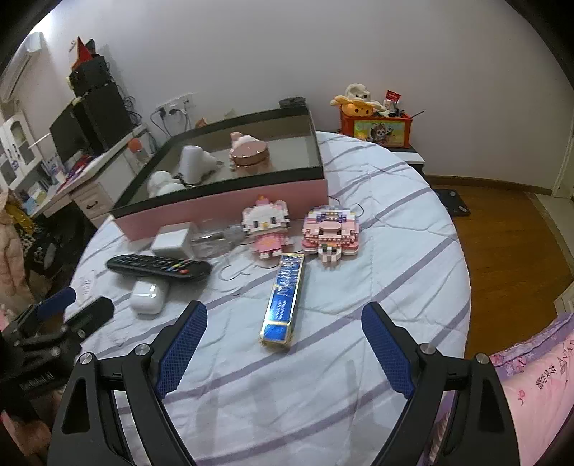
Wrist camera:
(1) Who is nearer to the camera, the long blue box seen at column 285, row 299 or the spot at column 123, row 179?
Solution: the long blue box seen at column 285, row 299
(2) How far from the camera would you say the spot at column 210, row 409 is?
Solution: 12.1 cm
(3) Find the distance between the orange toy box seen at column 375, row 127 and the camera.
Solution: 82.3 cm
